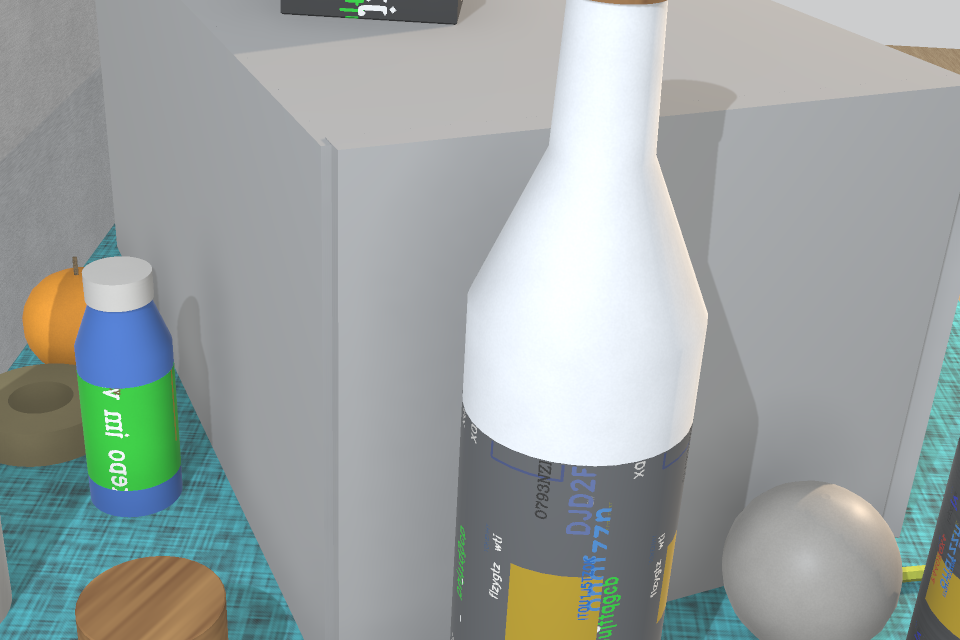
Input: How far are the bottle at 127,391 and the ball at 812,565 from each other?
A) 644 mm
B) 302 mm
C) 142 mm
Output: B) 302 mm
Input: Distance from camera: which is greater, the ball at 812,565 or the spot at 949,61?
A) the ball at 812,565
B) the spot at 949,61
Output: B) the spot at 949,61
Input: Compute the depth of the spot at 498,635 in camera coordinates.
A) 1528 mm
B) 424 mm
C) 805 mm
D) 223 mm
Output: B) 424 mm
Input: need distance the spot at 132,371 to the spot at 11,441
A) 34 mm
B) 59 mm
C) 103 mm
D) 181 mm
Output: C) 103 mm
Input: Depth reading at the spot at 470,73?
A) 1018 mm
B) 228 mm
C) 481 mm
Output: C) 481 mm
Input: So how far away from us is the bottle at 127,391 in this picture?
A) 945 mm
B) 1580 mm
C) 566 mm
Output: C) 566 mm
